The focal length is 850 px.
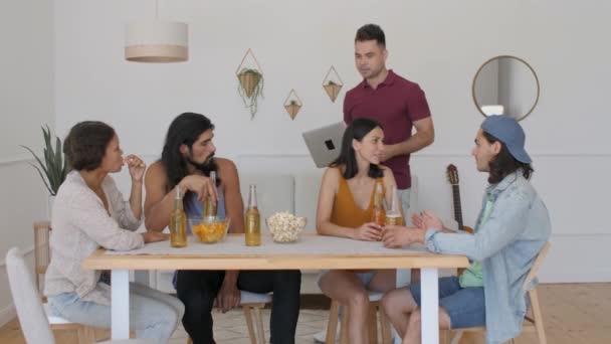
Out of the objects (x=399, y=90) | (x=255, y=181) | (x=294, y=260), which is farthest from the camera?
(x=255, y=181)

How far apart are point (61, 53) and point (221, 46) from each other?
1.09 metres

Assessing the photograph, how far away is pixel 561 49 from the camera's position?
19.2ft

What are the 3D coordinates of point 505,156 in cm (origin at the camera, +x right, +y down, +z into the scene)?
(70, -5, 296)

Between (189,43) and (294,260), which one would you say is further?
(189,43)

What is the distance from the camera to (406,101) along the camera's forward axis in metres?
4.12

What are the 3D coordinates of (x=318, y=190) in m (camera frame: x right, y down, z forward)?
(0.08, 0.12, 5.38)

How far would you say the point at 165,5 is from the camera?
18.8ft

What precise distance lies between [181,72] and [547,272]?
2882 mm

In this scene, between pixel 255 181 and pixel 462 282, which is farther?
pixel 255 181

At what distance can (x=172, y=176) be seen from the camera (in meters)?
3.47

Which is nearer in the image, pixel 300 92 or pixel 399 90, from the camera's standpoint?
pixel 399 90

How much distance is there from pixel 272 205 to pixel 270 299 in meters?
1.84

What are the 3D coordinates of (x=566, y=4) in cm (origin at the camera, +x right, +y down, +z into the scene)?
(179, -115, 583)

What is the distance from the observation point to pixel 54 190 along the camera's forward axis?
4.96 m

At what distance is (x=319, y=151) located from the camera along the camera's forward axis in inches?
166

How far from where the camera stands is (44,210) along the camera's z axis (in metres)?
5.60

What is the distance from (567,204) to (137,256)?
12.9 ft

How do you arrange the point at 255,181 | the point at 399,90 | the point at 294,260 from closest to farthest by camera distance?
the point at 294,260 < the point at 399,90 < the point at 255,181

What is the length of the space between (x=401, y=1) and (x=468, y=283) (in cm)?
312

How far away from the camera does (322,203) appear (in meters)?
3.42

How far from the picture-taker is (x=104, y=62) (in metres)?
5.78

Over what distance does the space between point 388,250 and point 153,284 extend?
2837 mm
